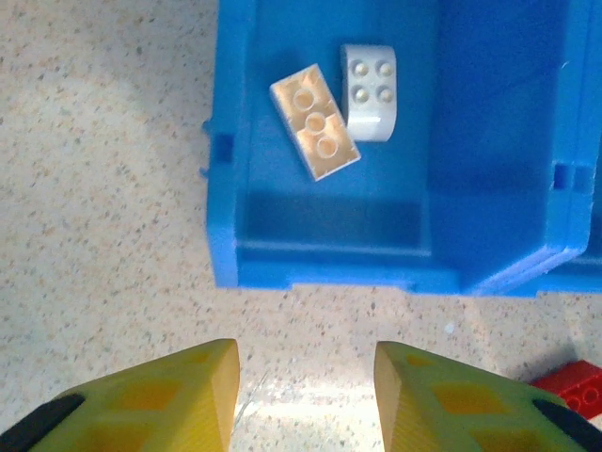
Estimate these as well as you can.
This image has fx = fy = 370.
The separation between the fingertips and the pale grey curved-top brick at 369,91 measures 19 centimeters.
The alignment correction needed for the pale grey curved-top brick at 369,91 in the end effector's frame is 4 centimeters to the right and 4 centimeters up.
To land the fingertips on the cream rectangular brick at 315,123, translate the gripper 0 centimeters to the right, 3 centimeters up and 16 centimeters forward.
